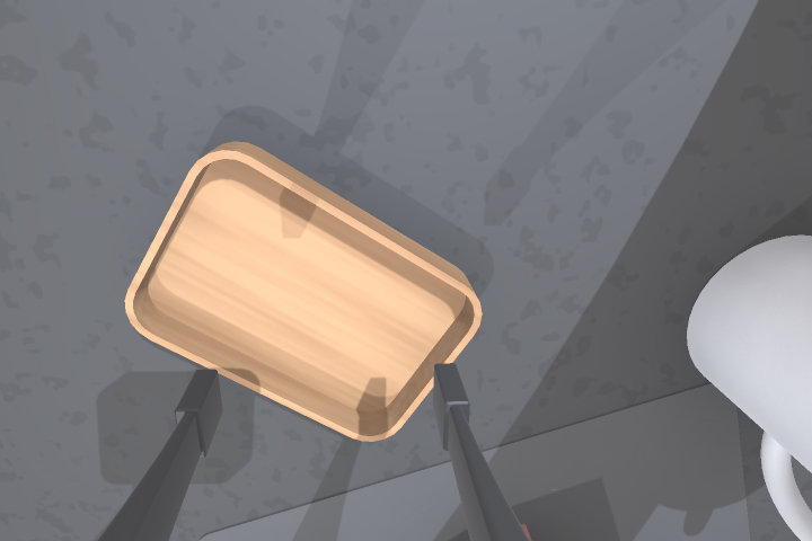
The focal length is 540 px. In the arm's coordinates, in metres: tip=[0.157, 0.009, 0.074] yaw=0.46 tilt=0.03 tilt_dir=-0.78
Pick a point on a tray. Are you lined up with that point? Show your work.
Tray: at (300, 294)
Going straight down, the gripper lands at: (332, 302)
Offset right in the picture ≈ -0.012 m
Offset up in the picture ≈ 0.004 m
Picture right, in the arm's axes = (cos(yaw), sin(yaw)) = (cos(0.46), sin(0.46)) = (0.896, 0.444)
Picture up, in the arm's axes = (-sin(yaw), cos(yaw)) = (-0.444, 0.896)
Move = offset right · picture right + offset up · picture up = -0.012 · (0.896, 0.444) + 0.004 · (-0.444, 0.896) = (-0.013, -0.002) m
Goal = tip + move = (0.157, 0.009) + (-0.013, -0.002) = (0.144, 0.007) m
Distance to move = √((-0.013)² + (-0.002)²) = 0.013 m
Lined up (within 0.02 m)? 0.013 < 0.02, so yes
